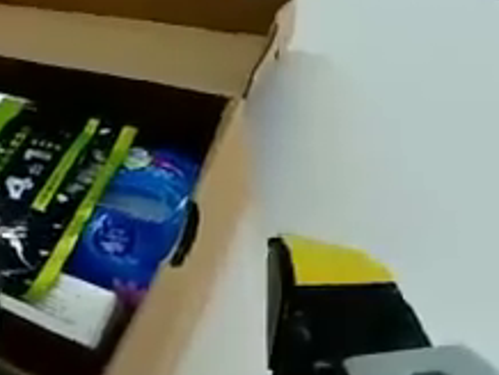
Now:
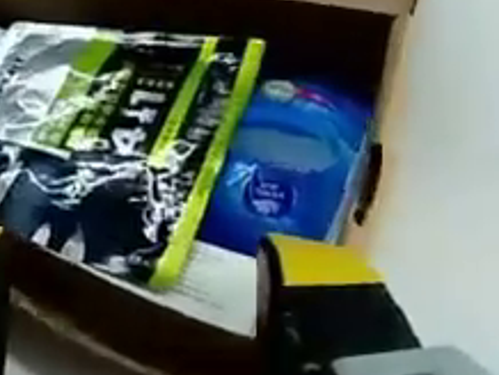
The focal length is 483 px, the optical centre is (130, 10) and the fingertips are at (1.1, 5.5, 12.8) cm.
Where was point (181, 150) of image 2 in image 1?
[59, 200]
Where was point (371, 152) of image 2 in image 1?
[190, 211]
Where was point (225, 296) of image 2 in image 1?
[75, 314]
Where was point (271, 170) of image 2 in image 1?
[122, 218]
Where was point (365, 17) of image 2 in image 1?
[207, 97]
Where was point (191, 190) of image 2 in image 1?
[63, 232]
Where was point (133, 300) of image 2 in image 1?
[10, 314]
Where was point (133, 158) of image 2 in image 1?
[21, 202]
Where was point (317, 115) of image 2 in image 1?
[161, 179]
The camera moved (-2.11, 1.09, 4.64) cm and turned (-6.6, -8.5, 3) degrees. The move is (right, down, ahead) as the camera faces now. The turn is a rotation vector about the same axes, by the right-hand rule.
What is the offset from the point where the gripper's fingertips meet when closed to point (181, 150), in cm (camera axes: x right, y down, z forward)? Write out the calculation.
Same point in image 1: (59, 200)
Lens distortion: too large to triangulate
Estimated depth ≈ 18.7 cm
Right of the camera ≈ 2.1 cm
Down from the camera ≈ 5.6 cm
Offset = (right, down, depth) − fingertips = (2.1, 5.6, 18.7) − (1.1, 5.5, 12.8) = (1.0, 0.1, 5.9) cm
Would the fingertips close on that exact spot? no
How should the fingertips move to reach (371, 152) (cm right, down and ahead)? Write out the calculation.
Same point in image 1: (190, 211)
Lens distortion: too large to triangulate
Estimated depth ≈ 13.7 cm
Right of the camera ≈ 7.8 cm
Down from the camera ≈ 4.6 cm
Offset = (right, down, depth) − fingertips = (7.8, 4.6, 13.7) − (1.1, 5.5, 12.8) = (6.7, -0.9, 0.9) cm
Would the fingertips close on that exact spot? no
